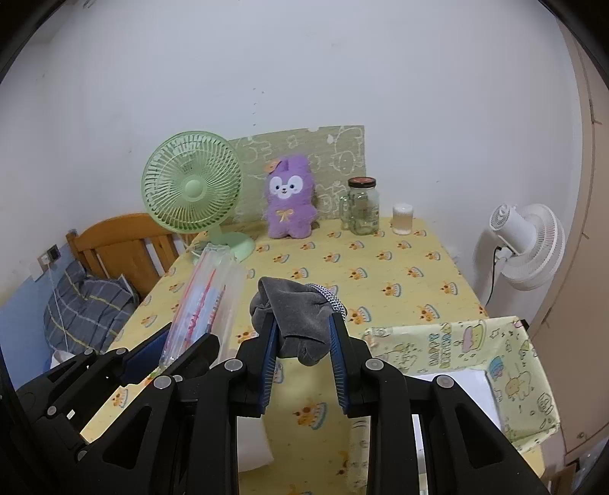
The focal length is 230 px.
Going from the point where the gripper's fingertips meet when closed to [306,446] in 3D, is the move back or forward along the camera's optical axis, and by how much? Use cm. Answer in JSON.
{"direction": "forward", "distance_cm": 7.1}

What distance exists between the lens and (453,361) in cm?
21.6

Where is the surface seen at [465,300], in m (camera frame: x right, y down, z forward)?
(0.293, 0.071, 0.346)

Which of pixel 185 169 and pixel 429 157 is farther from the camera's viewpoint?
pixel 429 157

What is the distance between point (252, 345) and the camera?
0.301 ft

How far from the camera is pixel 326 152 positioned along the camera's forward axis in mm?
604

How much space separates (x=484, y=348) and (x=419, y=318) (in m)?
0.138

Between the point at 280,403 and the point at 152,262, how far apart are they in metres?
0.882

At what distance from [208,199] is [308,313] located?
39.3 centimetres

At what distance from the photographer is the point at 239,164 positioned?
440 millimetres

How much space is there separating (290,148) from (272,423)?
63.4cm

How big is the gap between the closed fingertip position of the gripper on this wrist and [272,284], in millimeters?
30

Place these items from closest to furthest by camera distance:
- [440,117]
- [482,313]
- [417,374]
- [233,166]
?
[417,374] → [482,313] → [233,166] → [440,117]

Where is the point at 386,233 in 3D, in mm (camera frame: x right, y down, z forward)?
(223, -74, 595)

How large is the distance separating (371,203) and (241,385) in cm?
55.0

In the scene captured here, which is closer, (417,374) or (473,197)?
(417,374)

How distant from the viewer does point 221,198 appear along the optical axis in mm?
452

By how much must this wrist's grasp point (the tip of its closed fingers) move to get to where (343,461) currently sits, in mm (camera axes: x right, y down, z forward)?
(43, 176, 49)

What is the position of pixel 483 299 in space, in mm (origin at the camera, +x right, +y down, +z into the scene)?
(647, 136, 648)

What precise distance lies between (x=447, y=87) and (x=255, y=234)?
2.414ft

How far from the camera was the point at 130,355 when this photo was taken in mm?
98

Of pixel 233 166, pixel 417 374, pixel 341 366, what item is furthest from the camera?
pixel 233 166

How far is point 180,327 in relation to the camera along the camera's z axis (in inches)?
5.15

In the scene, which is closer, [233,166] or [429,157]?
[233,166]

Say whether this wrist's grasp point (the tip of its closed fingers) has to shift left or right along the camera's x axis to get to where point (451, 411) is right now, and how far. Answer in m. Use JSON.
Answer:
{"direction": "right", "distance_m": 0.045}

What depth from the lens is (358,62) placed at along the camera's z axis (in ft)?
1.467

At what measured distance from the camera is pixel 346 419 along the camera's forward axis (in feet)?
0.735
